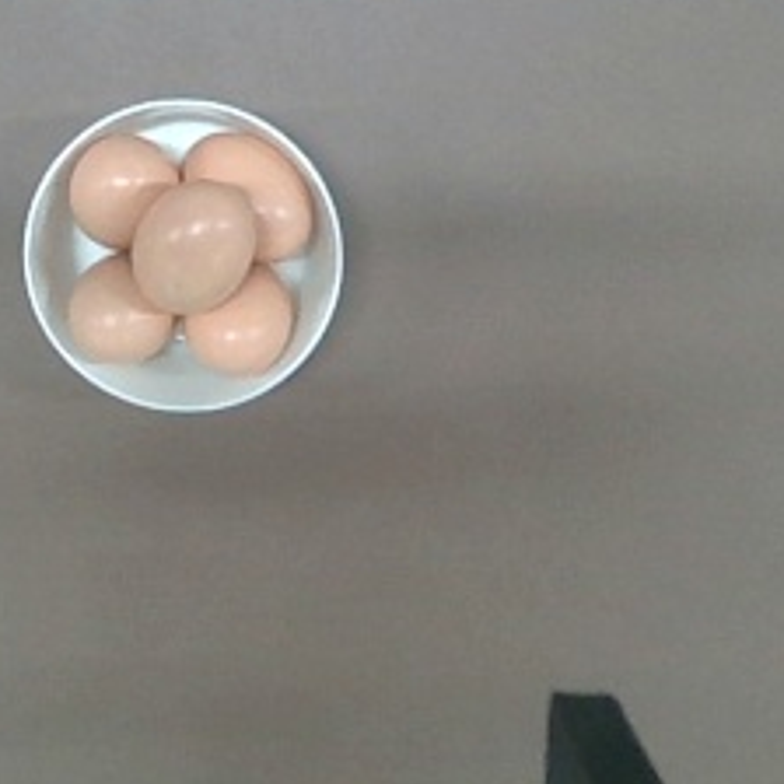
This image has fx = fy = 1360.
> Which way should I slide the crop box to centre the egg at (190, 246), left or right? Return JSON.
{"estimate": "left"}
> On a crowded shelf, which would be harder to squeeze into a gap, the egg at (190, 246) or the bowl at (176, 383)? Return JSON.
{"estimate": "the bowl"}
